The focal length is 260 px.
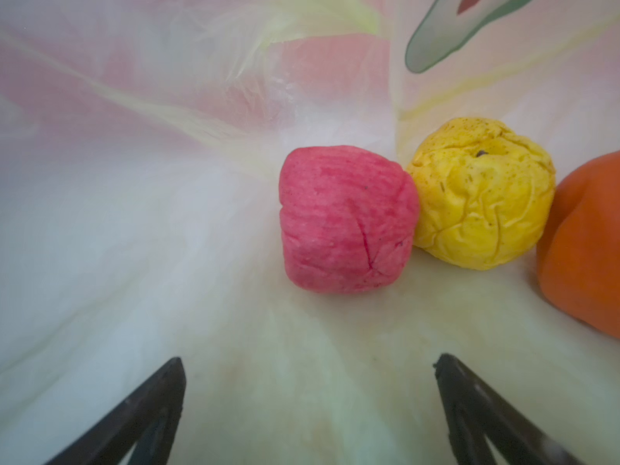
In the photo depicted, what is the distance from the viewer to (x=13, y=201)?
227 millimetres

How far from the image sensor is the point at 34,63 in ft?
0.883

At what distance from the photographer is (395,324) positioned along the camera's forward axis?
127 mm

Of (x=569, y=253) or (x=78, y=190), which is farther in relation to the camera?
(x=78, y=190)

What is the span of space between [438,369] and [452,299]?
4.3 centimetres

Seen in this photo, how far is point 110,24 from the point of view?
26.6 centimetres

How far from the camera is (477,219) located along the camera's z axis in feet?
0.385

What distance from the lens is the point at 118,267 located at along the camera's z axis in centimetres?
16.6

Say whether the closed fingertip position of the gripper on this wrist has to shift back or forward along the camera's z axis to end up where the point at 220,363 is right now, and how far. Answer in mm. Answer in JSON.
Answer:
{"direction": "forward", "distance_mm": 23}

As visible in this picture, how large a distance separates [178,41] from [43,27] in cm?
12.5

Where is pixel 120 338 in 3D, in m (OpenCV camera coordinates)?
(-0.095, 0.049, 0.131)

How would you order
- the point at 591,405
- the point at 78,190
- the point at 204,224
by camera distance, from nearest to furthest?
the point at 591,405 < the point at 204,224 < the point at 78,190

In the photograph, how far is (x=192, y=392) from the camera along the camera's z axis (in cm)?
11.2

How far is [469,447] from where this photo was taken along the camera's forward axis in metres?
0.084

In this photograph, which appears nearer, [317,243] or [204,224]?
[317,243]

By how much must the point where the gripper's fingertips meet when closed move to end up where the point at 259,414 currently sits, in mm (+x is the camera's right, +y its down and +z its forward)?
(-20, 19, 8)

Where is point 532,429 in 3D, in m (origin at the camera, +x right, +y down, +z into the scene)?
(0.055, 0.046, 0.066)

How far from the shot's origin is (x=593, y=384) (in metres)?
0.105

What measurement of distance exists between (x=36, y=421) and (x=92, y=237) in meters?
0.117

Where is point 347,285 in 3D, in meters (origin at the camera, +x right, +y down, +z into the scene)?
(0.017, 0.022, 0.118)

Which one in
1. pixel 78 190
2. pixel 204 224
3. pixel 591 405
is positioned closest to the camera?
pixel 591 405

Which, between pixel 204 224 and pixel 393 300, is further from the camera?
pixel 204 224

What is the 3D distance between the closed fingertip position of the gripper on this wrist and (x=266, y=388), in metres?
0.027

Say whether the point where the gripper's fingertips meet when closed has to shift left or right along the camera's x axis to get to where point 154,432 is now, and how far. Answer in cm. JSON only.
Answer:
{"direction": "left", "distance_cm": 5.0}

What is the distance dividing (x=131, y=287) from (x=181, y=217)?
0.061 meters

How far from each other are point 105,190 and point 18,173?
0.120 metres

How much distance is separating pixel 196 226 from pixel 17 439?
0.121 metres
